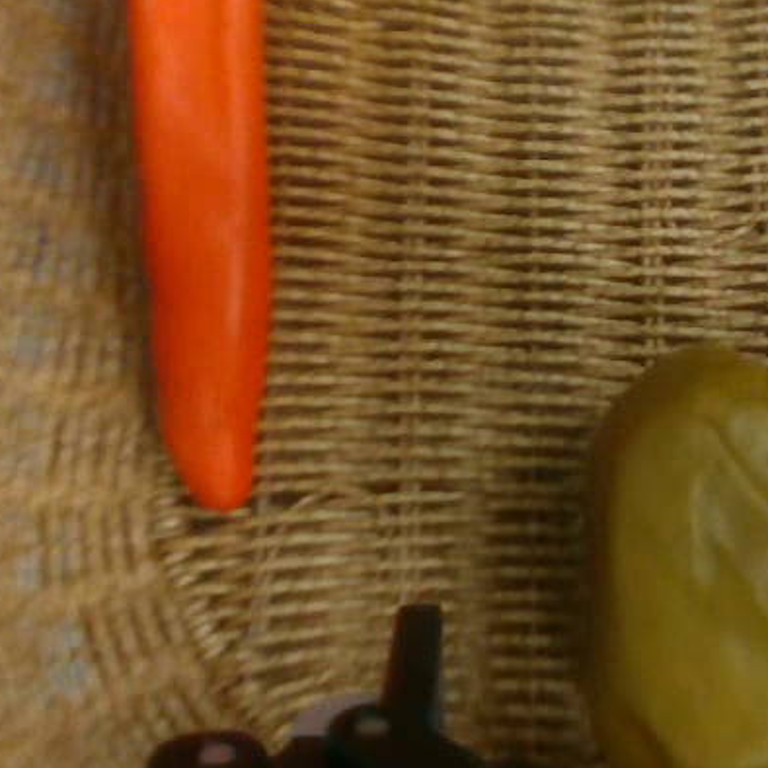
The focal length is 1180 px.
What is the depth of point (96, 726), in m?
0.234
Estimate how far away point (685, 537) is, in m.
0.226
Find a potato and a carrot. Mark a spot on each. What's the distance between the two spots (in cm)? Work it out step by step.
Potato: at (720, 574), depth ≈ 22.4 cm
Carrot: at (207, 213), depth ≈ 24.3 cm
Difference in the image plane ≈ 12.5 cm
Depth difference = 24.3 - 22.4 = 1.9 cm
Distance = √(difference in the image plane² + depth difference²) = √(12.5² + 1.9²) = 12.6 cm
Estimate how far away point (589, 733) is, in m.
0.256
